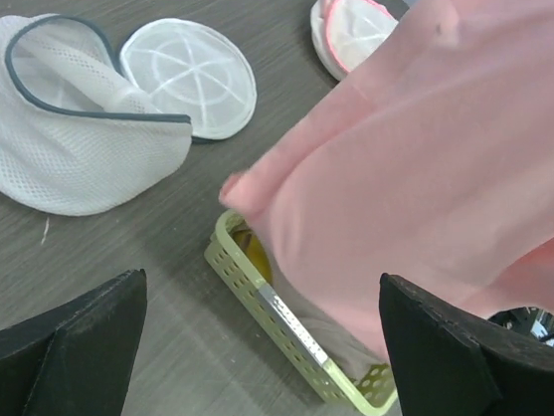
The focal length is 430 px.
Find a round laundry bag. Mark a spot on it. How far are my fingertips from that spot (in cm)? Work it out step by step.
Where the fingertips would meet: pixel (261, 278), depth ≈ 14.9 cm
Round laundry bag: pixel (185, 64), depth ≈ 46.9 cm
Forward = object depth − fingertip depth = 46.9 − 14.9 = 32.0 cm
Right of the fingertips ≈ -8.8 cm
Down from the fingertips ≈ -19.6 cm
Distance = √(forward² + right² + down²) = √(32.0² + (-8.8)² + (-19.6)²) = 38.5 cm
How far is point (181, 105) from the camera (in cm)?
45.2
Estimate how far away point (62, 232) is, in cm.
38.0
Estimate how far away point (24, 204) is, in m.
0.375
